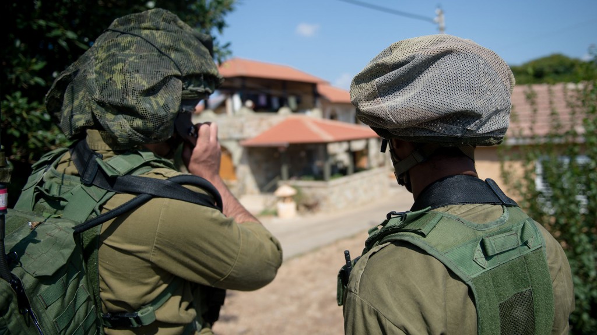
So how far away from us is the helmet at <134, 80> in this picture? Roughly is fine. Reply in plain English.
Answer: 102cm or so.
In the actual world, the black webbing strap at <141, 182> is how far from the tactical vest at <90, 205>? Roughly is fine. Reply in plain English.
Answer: That's roughly 10cm.
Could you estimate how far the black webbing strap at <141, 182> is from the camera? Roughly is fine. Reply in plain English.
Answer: Somewhere near 97cm.
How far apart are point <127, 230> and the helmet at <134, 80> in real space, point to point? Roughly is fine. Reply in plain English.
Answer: They're about 29cm apart.
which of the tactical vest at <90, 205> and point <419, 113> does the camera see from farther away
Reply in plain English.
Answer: Looks like the tactical vest at <90, 205>.
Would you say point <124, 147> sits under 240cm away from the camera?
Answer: yes
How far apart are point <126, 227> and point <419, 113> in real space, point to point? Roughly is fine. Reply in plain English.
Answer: My estimate is 54cm.
